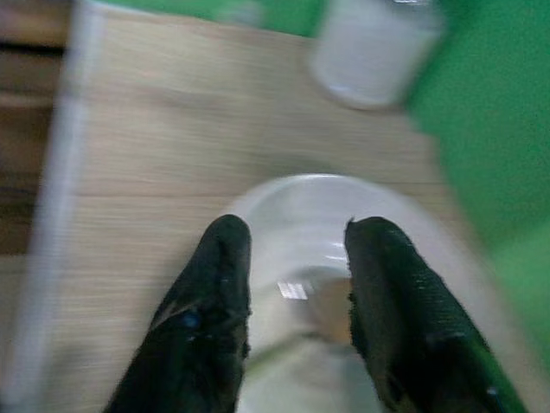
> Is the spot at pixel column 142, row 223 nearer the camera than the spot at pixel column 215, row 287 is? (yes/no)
no
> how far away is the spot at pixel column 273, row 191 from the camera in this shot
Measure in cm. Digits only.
21.3
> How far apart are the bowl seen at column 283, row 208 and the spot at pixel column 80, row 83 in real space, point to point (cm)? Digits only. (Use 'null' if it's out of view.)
21.0
